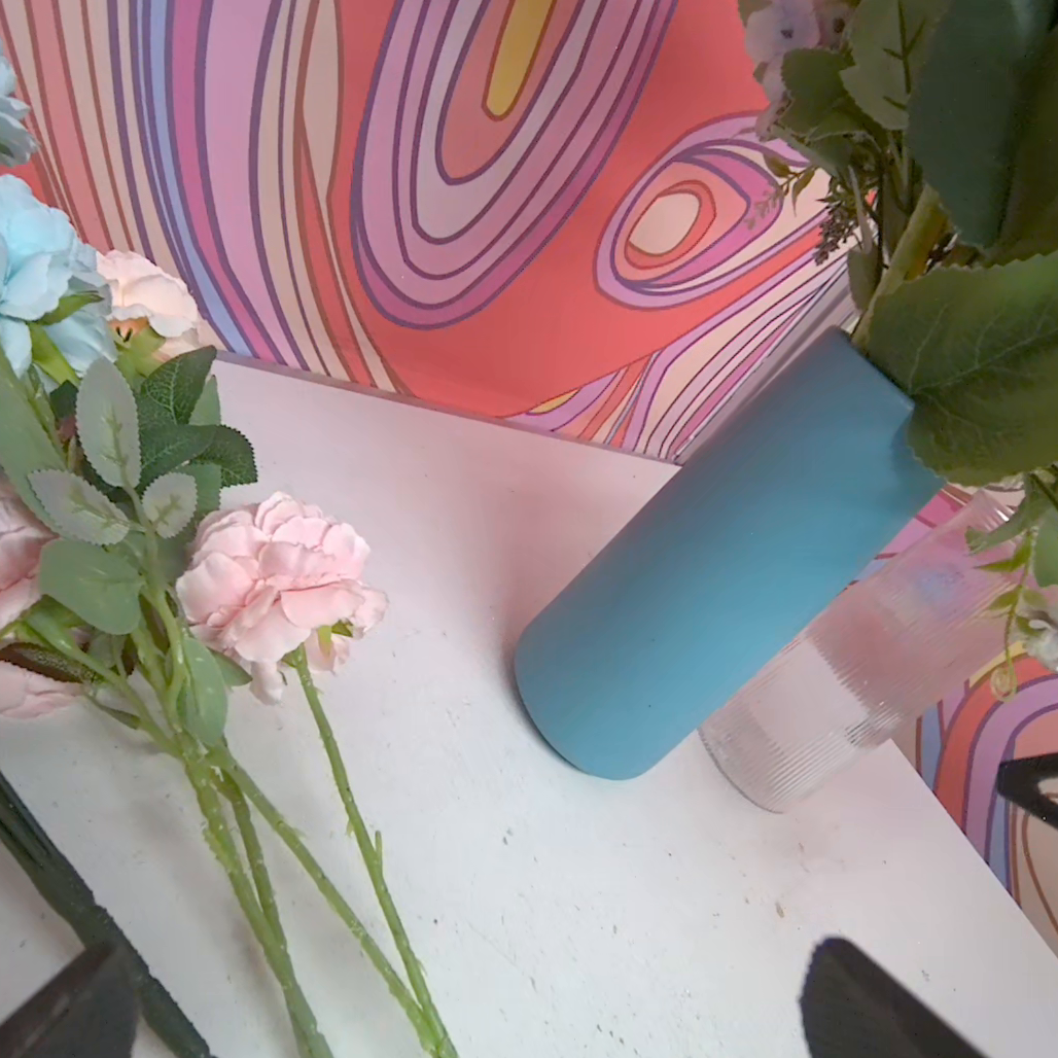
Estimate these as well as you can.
Q1. Suppose the blue vase gets flicked horizontally so it leaves the picture as soon as possible. Does it go left or right?
A: right
B: left
A1. A

Q2. If the picture stays fixed, which way must the frame move to put the blue vase in the centre, right or left?
A: right
B: left
A2. A

